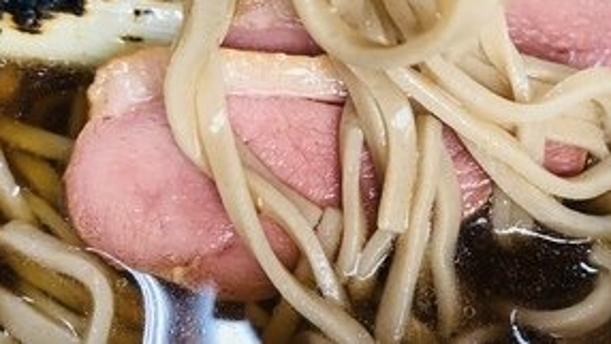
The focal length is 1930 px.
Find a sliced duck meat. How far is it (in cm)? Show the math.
Position in the image: (184, 201)
Endpoints: (65, 180), (582, 150)
Span in the image = √((582 − 65)² + (180 − 150)²) = 518 px
Physical span ≈ 8.0 cm
Distance from the camera = focal length × physical span / span in the image = 1930 × 8.0 / 518 = 29.8 cm
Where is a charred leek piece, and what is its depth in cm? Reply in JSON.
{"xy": [73, 13], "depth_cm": 31.4}
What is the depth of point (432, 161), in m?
0.293
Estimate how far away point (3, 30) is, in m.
0.314
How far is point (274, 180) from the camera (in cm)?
29.8
